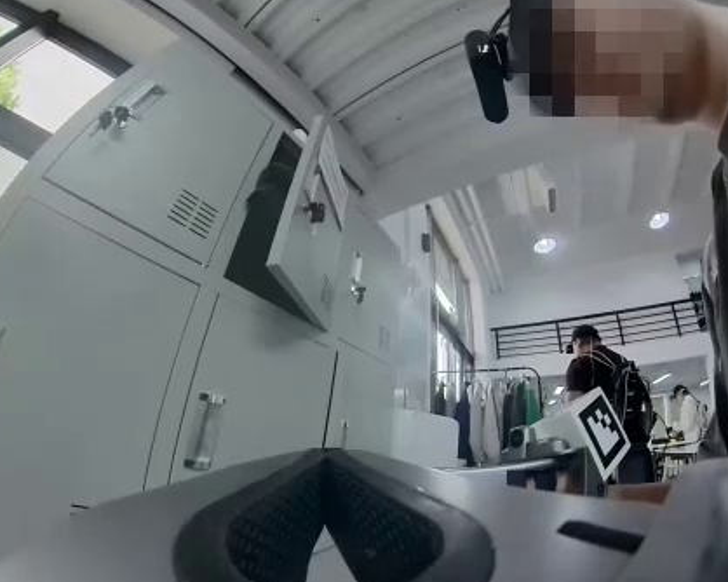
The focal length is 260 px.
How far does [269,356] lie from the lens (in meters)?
0.41

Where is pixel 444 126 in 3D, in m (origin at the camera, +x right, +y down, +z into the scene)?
(0.530, -1.037, 1.545)

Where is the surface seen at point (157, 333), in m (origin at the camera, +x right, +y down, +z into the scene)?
(-0.259, 0.050, 0.268)

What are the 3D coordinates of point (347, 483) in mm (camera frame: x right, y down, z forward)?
(-4, 70, 82)

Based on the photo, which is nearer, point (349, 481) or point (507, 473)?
point (349, 481)

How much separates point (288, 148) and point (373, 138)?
52.14 inches

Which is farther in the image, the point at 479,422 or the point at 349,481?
the point at 479,422

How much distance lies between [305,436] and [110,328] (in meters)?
0.37

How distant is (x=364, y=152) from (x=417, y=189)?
0.45 m

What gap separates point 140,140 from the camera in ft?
0.93

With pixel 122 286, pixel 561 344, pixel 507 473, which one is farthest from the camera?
pixel 561 344

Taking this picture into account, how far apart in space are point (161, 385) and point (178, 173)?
31.8 centimetres

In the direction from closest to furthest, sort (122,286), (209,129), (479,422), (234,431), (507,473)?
(507,473) < (122,286) < (234,431) < (209,129) < (479,422)

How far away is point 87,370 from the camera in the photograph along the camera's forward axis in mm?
186

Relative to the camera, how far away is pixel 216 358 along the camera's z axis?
331 millimetres

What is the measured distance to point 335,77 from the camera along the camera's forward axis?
132.3 cm

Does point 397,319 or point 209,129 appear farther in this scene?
point 397,319

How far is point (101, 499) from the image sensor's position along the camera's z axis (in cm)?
15.1

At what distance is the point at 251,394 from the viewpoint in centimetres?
36.4

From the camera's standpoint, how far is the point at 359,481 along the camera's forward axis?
78 millimetres

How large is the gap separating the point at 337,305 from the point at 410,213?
2.33 metres

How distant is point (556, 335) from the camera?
5.53 m

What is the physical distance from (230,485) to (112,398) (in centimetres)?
28.5
